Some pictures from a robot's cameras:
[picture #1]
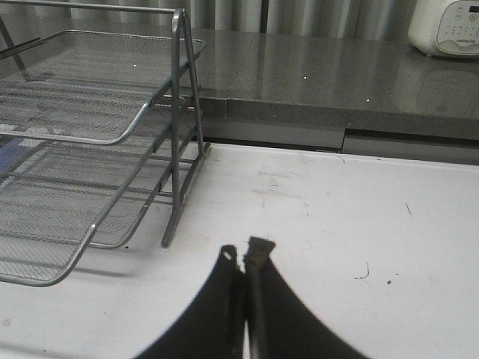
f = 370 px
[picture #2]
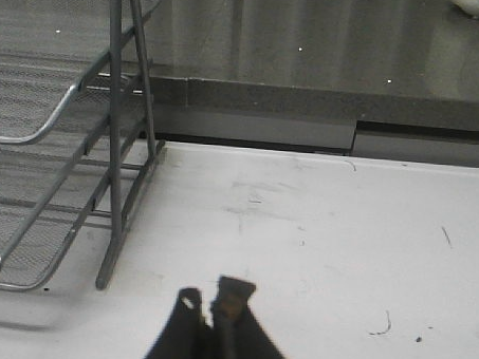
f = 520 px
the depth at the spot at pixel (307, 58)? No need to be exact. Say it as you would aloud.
Seventy-six centimetres
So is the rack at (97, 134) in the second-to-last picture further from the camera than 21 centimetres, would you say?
Yep
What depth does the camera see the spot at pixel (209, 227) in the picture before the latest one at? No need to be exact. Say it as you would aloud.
Fifty-one centimetres
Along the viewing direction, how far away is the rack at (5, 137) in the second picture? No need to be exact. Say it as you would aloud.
Thirty-six centimetres
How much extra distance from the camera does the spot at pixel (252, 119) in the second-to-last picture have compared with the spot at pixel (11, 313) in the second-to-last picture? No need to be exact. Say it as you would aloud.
Thirty centimetres
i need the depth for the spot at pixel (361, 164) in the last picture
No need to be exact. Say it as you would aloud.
Seventy centimetres
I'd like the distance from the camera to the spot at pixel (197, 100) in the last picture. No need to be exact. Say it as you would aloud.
Sixty-eight centimetres
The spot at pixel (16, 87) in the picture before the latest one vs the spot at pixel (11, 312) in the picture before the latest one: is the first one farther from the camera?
Yep
